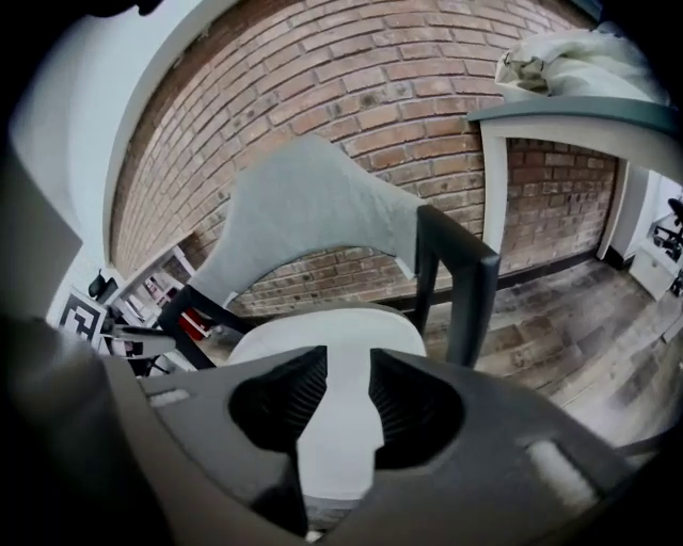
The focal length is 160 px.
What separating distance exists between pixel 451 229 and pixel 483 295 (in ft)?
0.17

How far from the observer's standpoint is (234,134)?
38.3 centimetres

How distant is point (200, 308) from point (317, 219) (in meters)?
0.35

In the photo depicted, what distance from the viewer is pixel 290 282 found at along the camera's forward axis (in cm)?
76.4

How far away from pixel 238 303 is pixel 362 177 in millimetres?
1093

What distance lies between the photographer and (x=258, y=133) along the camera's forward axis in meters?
0.39

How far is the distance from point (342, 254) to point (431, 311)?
0.52 metres

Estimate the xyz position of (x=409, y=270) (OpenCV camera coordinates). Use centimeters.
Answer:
(10.0, 0.2, 23.7)

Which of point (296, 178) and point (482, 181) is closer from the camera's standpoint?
point (296, 178)

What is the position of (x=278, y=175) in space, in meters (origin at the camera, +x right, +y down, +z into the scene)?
(-0.148, -0.209, 0.315)

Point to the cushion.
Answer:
[332,330]

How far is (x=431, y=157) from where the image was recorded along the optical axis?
0.38 m

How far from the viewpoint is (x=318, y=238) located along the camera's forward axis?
1.220ft

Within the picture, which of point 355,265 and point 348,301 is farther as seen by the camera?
point 348,301

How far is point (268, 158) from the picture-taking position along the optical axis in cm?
30.6

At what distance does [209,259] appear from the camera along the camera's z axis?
0.32 metres

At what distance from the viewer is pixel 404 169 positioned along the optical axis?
420mm

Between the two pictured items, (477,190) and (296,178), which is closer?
(296,178)
